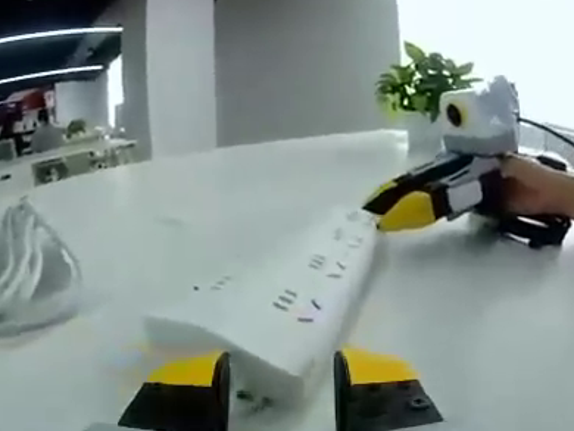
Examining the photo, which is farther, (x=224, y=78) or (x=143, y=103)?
(x=224, y=78)

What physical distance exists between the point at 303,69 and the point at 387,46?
0.86m

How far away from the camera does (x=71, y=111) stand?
12.313 feet

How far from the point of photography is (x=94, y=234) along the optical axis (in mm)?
305

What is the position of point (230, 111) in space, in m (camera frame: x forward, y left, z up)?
(3.443, 0.655, 1.218)

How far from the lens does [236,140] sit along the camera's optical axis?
3518 millimetres

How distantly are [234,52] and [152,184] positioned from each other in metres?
3.18

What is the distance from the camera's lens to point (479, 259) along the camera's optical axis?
23.8cm

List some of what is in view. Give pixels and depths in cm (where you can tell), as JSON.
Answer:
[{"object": "table", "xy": [524, 353]}, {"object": "power strip", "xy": [274, 299], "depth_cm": 15.0}]

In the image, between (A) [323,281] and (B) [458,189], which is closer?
(A) [323,281]

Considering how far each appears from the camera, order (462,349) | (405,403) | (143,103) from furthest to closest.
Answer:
(143,103) > (462,349) > (405,403)

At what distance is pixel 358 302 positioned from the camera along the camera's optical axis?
0.19 metres

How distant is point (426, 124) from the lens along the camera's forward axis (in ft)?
2.86

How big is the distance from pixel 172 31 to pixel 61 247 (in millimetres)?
3010

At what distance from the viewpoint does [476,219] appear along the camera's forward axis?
327mm

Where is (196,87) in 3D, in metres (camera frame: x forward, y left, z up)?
(2.865, 0.909, 1.296)

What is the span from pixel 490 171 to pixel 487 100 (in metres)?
0.07

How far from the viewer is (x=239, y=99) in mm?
3302
